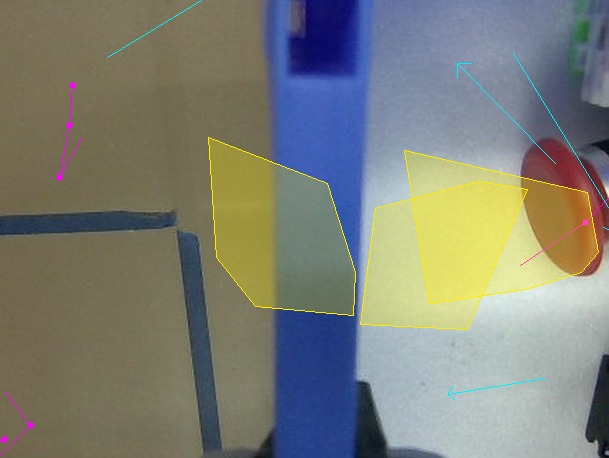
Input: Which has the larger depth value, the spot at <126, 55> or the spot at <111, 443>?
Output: The spot at <111, 443>.
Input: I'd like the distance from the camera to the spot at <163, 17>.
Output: 28.2 cm.
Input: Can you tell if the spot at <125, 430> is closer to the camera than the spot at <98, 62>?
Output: No.
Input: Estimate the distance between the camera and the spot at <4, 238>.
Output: 31.7 cm.
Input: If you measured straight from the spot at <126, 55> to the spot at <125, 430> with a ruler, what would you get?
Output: 19.6 cm.
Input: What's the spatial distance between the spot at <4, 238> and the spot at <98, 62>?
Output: 10.1 cm.
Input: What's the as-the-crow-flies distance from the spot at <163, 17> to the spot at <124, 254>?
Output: 11.6 cm.
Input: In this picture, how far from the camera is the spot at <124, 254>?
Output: 31.8 cm.
